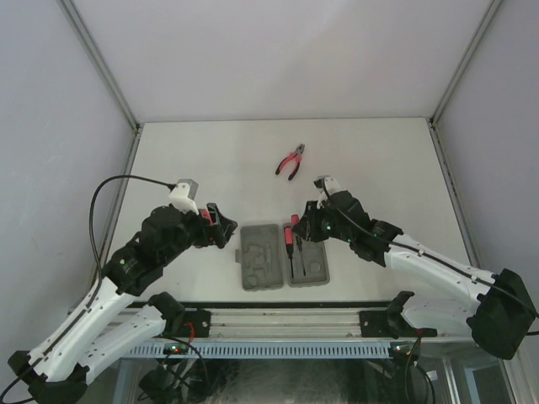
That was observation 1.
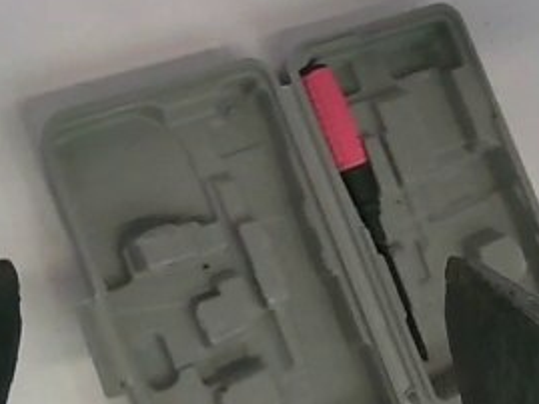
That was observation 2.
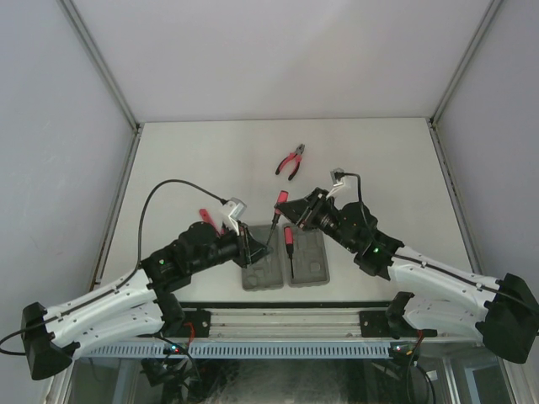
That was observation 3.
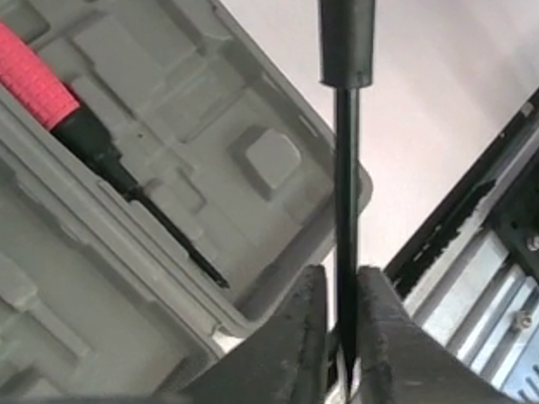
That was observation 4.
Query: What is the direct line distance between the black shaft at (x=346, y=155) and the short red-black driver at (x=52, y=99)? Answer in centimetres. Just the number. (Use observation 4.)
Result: 20.9
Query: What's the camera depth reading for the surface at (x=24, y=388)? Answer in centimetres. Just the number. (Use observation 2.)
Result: 33.3
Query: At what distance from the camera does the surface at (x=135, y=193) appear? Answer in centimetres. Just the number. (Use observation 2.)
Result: 36.4
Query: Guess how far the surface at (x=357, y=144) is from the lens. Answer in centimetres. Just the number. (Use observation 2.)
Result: 40.0
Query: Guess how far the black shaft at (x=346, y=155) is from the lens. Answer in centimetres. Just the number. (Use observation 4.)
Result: 12.5
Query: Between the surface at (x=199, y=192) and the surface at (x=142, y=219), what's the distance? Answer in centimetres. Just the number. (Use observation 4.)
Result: 4.1
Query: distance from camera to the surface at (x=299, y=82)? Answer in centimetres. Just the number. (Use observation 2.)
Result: 39.2
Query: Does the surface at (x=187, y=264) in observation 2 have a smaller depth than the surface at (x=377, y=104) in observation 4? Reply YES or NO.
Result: YES
